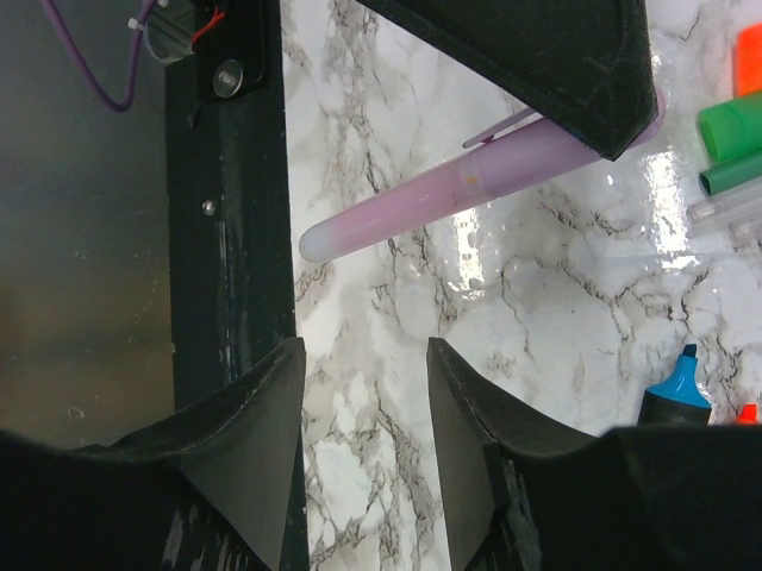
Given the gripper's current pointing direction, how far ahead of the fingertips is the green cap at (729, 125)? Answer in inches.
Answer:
4.3 inches
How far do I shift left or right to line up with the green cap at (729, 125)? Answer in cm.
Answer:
16.4 centimeters right
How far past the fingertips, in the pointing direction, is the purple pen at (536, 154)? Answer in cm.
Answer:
1.4 centimeters
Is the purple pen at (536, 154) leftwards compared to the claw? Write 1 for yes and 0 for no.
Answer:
0
